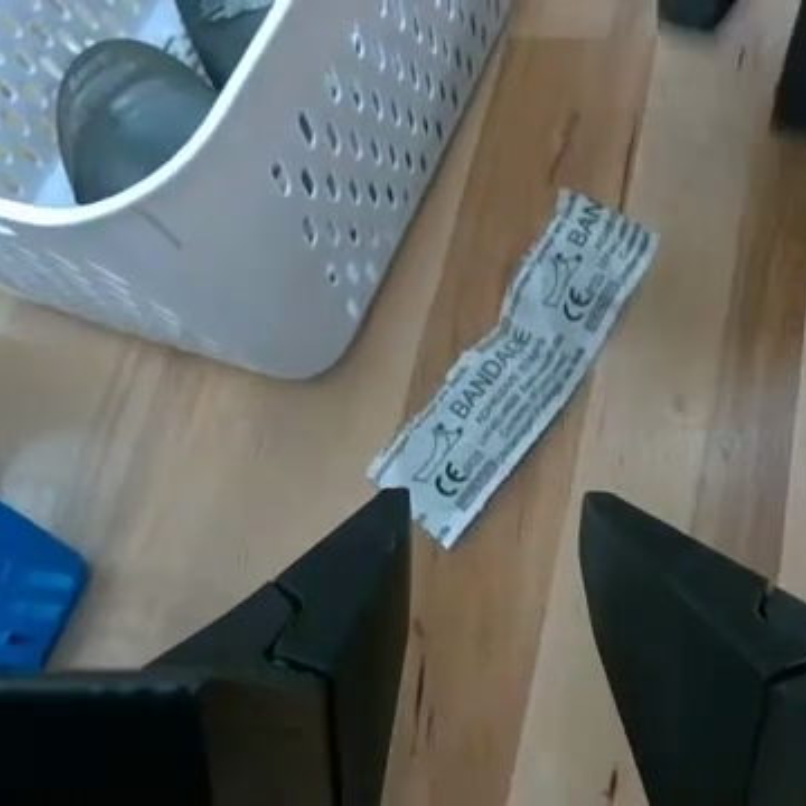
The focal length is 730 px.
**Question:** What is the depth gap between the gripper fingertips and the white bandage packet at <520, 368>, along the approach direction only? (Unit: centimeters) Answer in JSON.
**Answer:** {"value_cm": 6.8}

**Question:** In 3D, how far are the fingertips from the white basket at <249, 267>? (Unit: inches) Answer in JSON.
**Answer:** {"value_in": 2.7}

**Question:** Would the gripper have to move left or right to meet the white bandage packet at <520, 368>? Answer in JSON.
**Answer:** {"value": "right"}

